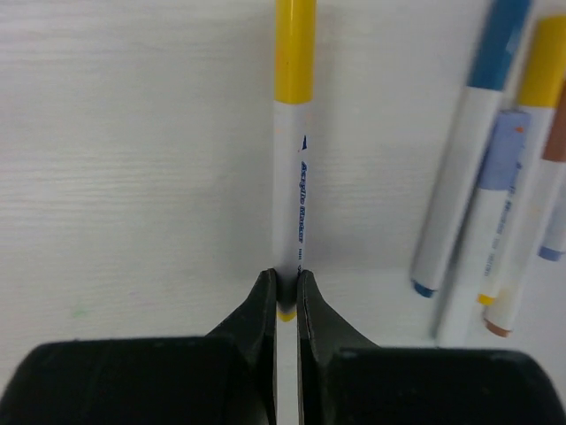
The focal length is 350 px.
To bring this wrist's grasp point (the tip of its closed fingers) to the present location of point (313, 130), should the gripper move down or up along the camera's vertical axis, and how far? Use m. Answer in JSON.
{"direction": "up", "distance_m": 0.053}

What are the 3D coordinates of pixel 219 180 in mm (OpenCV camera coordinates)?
(-29, -16, 145)

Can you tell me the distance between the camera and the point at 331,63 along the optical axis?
0.128 m

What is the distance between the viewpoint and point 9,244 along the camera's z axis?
15.1cm

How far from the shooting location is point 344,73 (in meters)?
0.130

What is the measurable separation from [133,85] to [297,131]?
2.59 inches

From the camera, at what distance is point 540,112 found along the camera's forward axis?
131 millimetres

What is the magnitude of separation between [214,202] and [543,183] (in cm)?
14.0

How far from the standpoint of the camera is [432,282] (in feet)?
0.542

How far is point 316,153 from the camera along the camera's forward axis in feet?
0.467

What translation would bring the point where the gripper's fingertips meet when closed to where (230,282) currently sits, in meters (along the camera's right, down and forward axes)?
(-0.027, 0.013, 0.017)

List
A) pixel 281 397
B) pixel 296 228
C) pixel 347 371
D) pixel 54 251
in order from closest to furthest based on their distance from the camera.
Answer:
1. pixel 347 371
2. pixel 296 228
3. pixel 54 251
4. pixel 281 397

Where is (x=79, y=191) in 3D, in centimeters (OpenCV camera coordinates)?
(-8.7, -1.1, 14.3)

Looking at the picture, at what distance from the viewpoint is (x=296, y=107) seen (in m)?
0.108

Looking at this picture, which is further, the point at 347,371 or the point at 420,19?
the point at 420,19

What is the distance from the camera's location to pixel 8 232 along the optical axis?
0.487ft

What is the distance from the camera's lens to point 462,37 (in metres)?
0.127

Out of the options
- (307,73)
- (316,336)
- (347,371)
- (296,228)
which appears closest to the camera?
(347,371)

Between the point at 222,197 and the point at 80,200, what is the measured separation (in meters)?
0.059

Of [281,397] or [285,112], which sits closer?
[285,112]

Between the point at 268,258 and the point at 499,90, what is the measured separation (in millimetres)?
115

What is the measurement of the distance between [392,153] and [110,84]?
0.112m

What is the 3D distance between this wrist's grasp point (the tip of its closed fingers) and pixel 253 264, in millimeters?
21

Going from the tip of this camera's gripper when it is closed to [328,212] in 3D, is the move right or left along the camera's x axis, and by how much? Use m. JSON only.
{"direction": "right", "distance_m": 0.018}

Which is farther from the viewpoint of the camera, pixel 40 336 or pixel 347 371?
pixel 40 336

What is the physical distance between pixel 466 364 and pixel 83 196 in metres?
0.153

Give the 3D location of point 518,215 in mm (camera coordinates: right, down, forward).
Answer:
(100, -1, 151)
